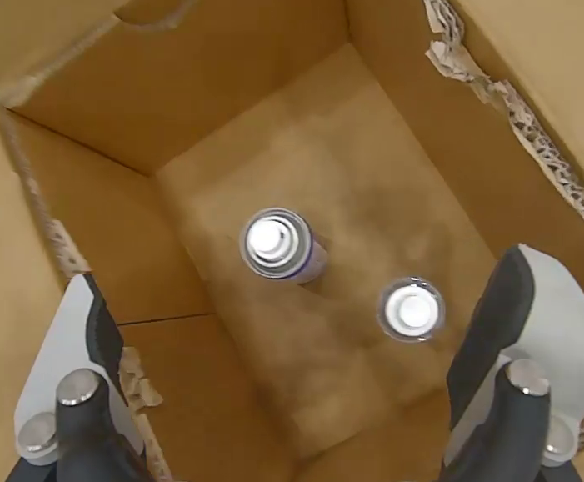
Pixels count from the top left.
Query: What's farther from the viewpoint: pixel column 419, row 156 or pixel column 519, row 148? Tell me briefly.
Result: Pixel column 419, row 156 is the more distant one.
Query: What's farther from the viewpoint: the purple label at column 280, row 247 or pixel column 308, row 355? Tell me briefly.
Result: Pixel column 308, row 355 is the more distant one.
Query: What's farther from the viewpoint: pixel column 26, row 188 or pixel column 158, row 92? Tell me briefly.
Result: Pixel column 158, row 92 is the more distant one.
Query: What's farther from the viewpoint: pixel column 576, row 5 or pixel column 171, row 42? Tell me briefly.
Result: Pixel column 171, row 42 is the more distant one.
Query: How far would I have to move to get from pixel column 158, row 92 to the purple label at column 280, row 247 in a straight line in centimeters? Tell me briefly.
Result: Approximately 15.5 cm.
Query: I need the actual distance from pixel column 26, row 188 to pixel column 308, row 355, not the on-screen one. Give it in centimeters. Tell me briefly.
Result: Looks like 23.0 cm.
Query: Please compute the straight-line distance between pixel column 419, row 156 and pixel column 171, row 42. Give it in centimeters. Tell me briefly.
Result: Estimated: 20.7 cm.
